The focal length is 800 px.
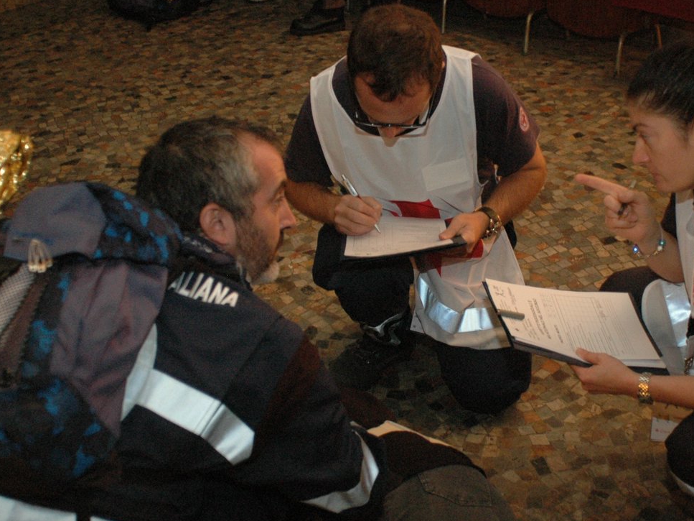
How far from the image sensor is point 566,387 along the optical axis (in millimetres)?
2403

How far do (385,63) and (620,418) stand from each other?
1.21 m

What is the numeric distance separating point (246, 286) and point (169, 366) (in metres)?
0.29

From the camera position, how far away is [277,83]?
15.2 ft

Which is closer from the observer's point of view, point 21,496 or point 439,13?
point 21,496

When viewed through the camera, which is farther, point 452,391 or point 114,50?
point 114,50

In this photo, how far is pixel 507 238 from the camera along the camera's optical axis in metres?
2.46

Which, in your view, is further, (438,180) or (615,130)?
(615,130)

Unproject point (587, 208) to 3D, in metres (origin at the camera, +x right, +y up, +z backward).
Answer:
(0.99, 0.22, -3.24)

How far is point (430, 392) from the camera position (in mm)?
2458

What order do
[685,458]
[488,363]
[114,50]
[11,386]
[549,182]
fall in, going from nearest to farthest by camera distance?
[11,386] → [685,458] → [488,363] → [549,182] → [114,50]

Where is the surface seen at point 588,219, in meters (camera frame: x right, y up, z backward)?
(0.98, 0.17, -3.16)

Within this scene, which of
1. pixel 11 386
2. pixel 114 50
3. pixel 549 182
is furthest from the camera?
pixel 114 50

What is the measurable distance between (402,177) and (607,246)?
1.02 meters

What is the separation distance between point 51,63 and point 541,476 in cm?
440

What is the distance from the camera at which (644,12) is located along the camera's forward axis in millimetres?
4249

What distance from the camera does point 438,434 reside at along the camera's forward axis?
2.28 metres

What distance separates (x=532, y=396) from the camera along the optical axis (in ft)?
7.82

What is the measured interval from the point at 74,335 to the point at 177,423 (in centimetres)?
21

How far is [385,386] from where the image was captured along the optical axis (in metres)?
2.50

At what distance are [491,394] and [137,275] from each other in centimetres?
128

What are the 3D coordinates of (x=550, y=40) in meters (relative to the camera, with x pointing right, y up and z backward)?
(1.29, 1.39, -5.03)

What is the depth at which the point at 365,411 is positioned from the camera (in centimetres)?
186
